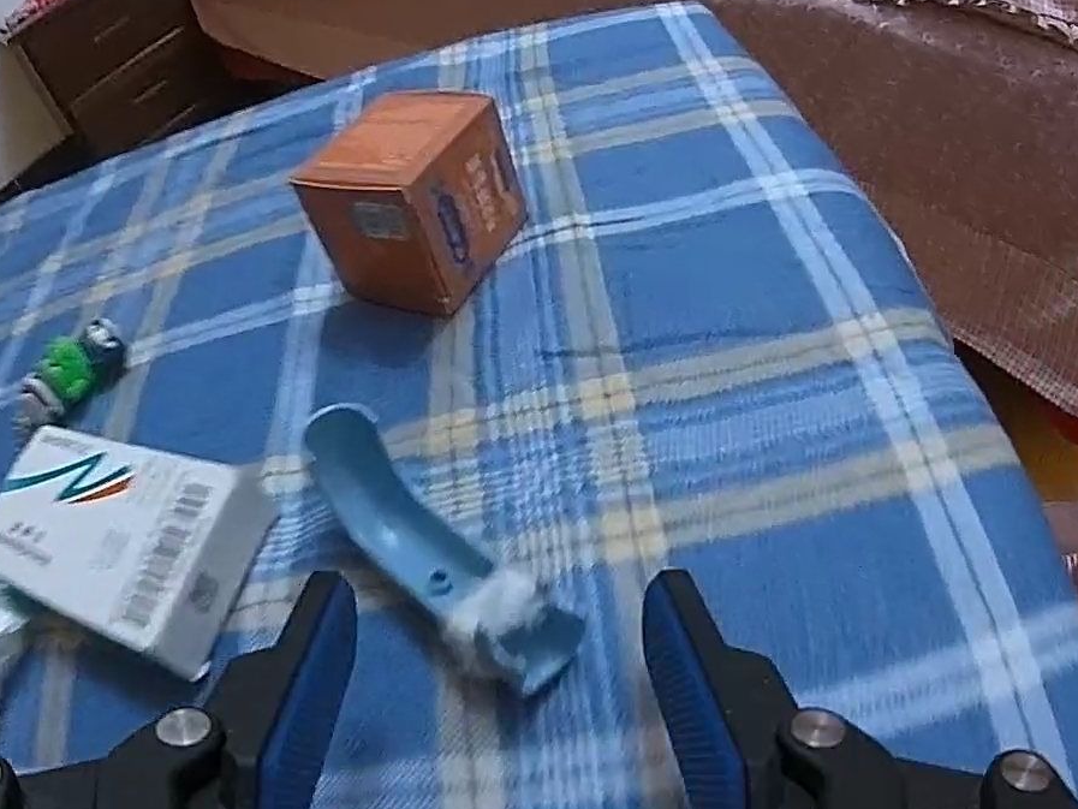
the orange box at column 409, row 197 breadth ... 2.3 inches
